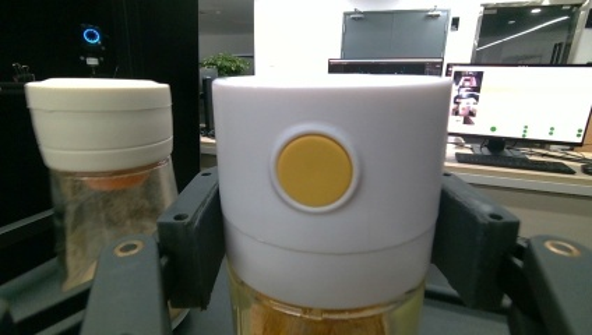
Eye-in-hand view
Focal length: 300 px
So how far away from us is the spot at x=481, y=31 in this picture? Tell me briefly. It's 2.80 meters away.
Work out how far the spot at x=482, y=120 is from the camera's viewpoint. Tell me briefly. Around 1.48 meters.
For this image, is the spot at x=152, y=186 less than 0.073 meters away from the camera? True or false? false
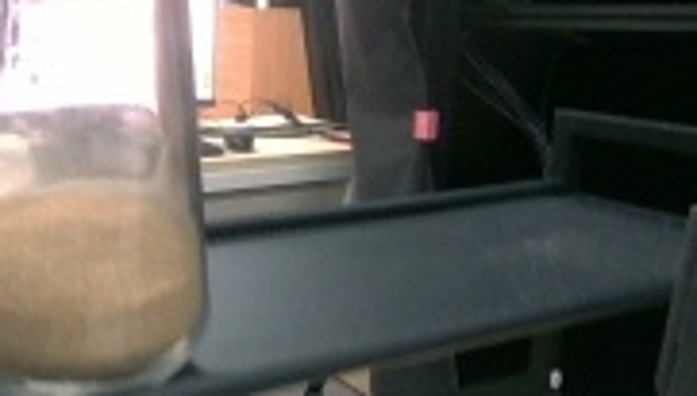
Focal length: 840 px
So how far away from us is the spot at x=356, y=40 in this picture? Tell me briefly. It's 1.61 meters away.
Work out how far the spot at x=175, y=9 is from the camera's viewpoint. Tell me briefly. Around 0.18 meters.
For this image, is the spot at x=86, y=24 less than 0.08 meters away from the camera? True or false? false
